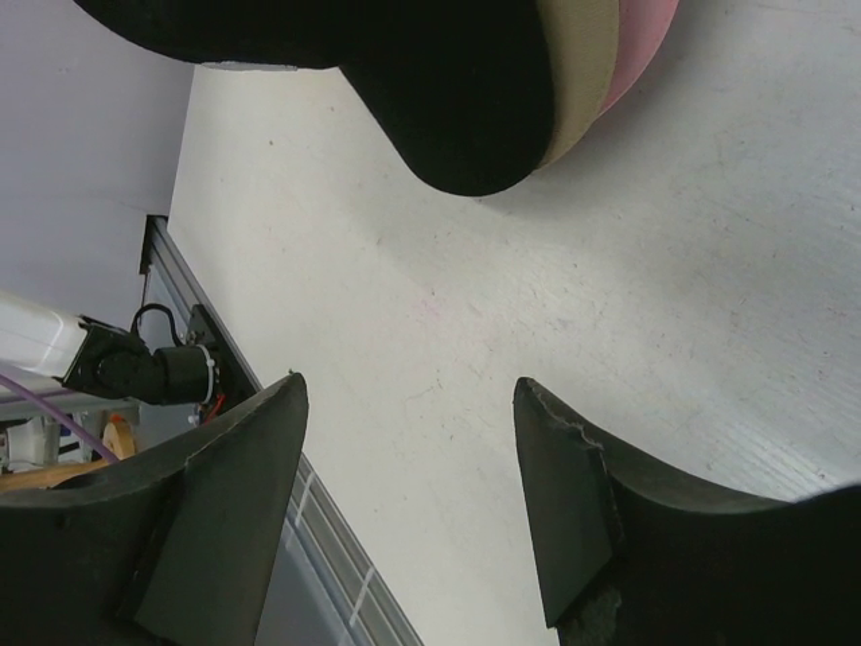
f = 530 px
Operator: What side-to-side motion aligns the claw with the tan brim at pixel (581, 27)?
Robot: right: 53 millimeters
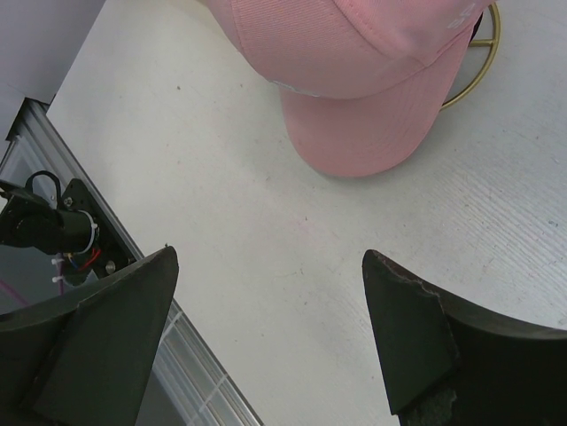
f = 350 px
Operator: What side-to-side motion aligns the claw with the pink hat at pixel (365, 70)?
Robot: right: 50 millimeters
